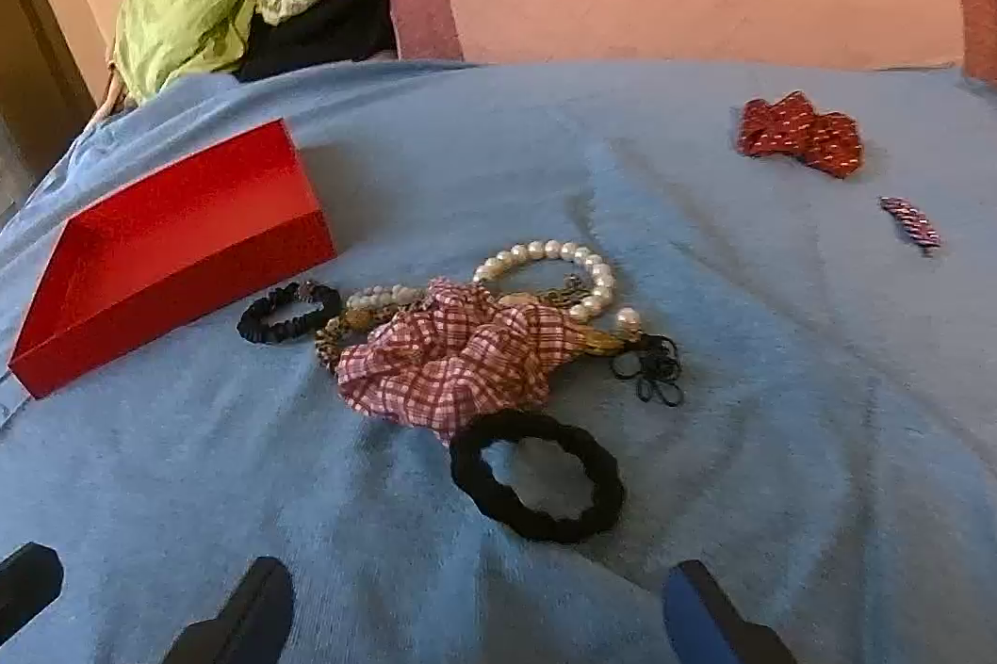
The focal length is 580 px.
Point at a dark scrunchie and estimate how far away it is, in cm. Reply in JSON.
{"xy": [496, 498], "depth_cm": 17.0}
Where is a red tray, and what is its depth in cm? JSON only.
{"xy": [223, 221], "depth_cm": 41.2}
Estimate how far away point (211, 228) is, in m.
0.41
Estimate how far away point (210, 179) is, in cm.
47.4
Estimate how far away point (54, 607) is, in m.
0.21
